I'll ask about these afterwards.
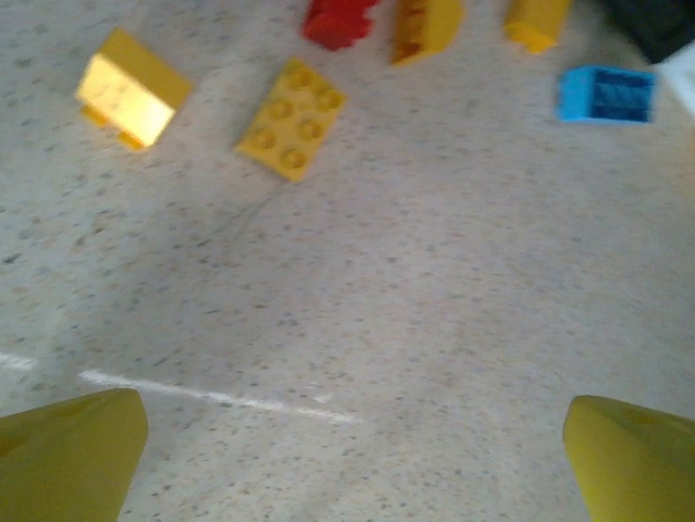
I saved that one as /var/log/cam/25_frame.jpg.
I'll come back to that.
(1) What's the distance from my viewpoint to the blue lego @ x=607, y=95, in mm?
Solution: 264
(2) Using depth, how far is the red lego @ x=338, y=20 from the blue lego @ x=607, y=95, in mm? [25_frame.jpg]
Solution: 188
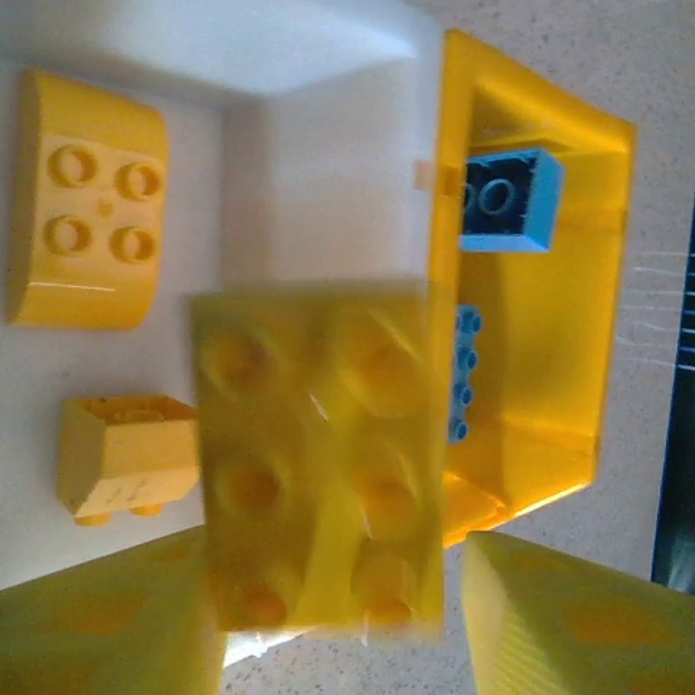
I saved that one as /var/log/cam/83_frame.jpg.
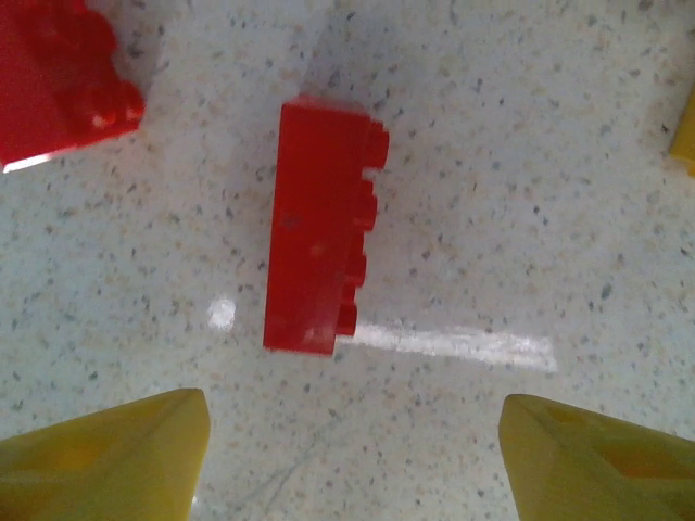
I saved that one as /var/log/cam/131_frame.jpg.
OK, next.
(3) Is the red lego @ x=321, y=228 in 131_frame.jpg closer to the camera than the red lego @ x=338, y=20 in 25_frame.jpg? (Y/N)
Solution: Y
